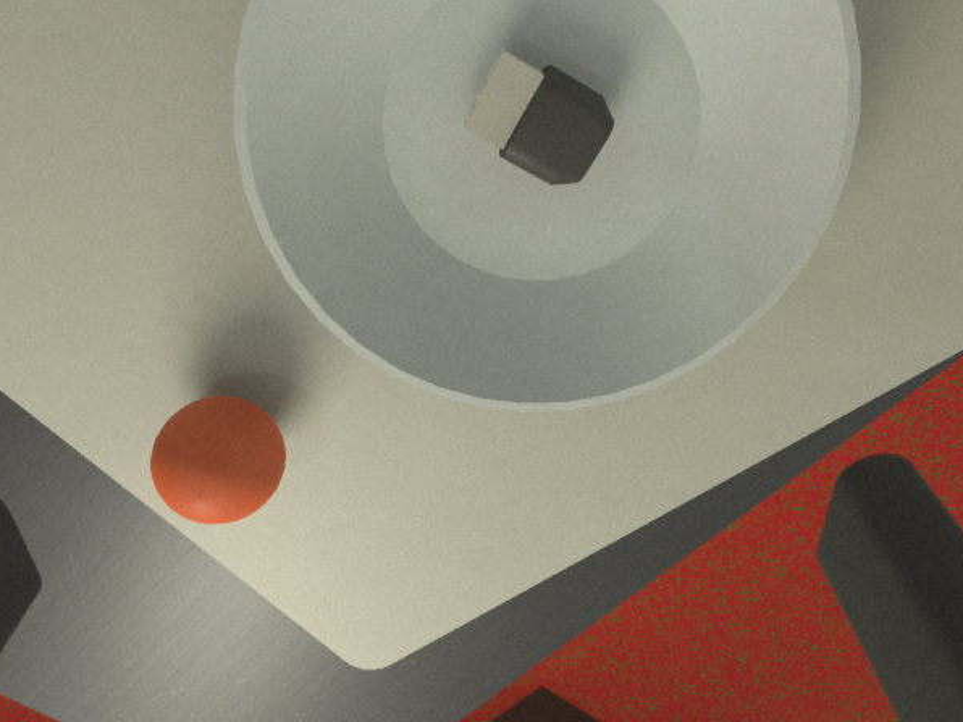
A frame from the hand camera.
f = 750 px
<question>Is the surface at (590, 320) positioned to the left or right of the gripper in this frame? Answer in a sentence.</question>
<answer>For the surface at (590, 320), it's right.</answer>
<question>Is the ball positioned to the left or right of the gripper in this frame? Answer in a sentence.</question>
<answer>For the ball, it's left.</answer>
<question>Is the plate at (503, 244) positioned to the left or right of the gripper in this frame? Answer in a sentence.</question>
<answer>For the plate, it's right.</answer>
<question>Is the plug positioned to the left or right of the gripper in this frame? Answer in a sentence.</question>
<answer>For the plug, it's right.</answer>
<question>Is the surface at (946, 359) positioned to the left or right of the gripper in this frame? Answer in a sentence.</question>
<answer>For the surface at (946, 359), it's right.</answer>
<question>Is the surface at (886, 315) positioned to the left or right of the gripper in this frame? Answer in a sentence.</question>
<answer>For the surface at (886, 315), it's right.</answer>
